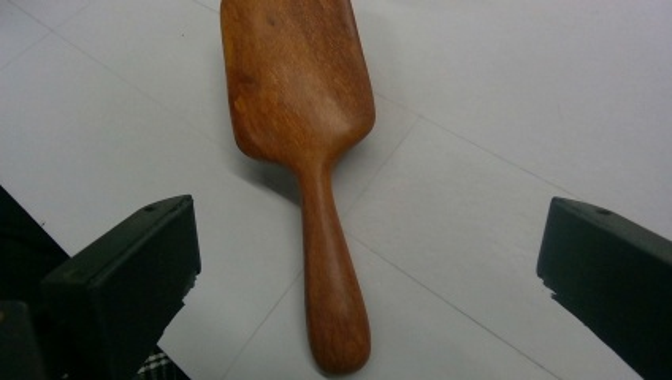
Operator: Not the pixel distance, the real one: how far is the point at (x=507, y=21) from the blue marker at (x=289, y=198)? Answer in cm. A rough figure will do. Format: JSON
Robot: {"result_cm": null}
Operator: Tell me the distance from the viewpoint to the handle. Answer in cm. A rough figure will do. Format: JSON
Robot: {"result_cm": 16}
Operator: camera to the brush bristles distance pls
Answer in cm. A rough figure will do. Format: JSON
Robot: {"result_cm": null}
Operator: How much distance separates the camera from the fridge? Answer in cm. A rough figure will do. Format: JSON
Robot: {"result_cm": null}
